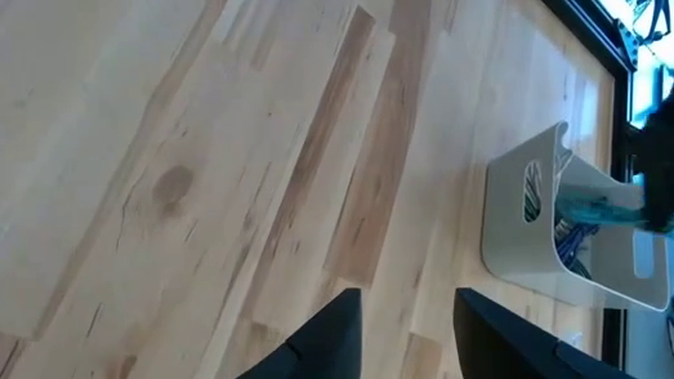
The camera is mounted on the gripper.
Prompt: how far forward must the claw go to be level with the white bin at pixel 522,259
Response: 0.229 meters

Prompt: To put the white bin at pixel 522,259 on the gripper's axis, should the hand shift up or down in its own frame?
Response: down

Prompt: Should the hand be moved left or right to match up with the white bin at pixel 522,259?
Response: right

